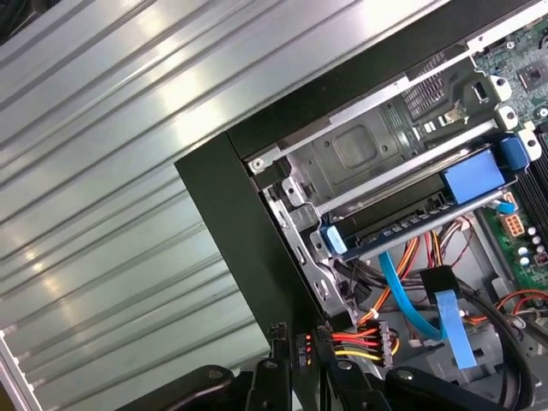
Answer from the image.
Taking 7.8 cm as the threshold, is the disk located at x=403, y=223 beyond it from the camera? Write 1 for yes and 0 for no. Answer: 1
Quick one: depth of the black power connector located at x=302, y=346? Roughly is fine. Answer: ~17 cm
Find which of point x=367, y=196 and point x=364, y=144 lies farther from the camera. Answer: point x=364, y=144
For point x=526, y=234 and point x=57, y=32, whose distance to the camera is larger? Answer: point x=57, y=32
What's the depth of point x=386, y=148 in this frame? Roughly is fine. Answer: ~34 cm
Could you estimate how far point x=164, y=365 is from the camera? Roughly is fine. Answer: ~40 cm
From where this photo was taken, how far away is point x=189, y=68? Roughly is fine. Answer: ~36 cm
